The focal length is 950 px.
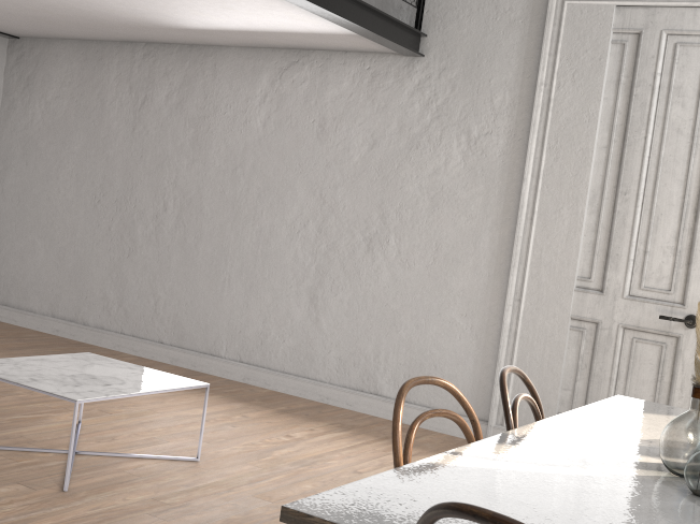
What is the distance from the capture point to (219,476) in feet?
15.2

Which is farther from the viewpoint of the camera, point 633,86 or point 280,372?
point 280,372

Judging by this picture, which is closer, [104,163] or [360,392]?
[360,392]

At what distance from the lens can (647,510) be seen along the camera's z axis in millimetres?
2023

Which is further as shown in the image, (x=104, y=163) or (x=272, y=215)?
(x=104, y=163)

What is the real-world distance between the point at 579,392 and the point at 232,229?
2.87 m

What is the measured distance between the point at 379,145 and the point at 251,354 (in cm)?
182

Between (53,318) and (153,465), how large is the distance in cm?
381

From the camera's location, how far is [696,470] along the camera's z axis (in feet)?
7.15

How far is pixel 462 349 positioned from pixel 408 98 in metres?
1.74

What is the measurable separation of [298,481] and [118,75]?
439 cm

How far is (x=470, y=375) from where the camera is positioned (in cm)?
613

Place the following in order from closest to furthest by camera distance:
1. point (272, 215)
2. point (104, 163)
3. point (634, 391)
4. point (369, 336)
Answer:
point (634, 391) → point (369, 336) → point (272, 215) → point (104, 163)

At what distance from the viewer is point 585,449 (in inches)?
101

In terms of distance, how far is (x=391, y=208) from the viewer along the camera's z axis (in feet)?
21.2

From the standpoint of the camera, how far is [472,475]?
7.03 feet

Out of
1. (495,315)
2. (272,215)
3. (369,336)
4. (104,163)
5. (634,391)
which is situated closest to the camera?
(634,391)

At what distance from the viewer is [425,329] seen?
631 cm

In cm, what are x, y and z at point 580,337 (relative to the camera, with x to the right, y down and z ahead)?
(142, 47, 579)

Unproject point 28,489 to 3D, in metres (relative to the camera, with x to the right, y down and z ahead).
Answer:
(-1.34, 0.95, 4.10)

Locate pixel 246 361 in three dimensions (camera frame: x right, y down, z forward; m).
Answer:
(-0.75, 0.73, 7.08)

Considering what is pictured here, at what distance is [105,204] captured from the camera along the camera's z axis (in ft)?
25.9

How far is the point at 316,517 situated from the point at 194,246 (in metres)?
5.80
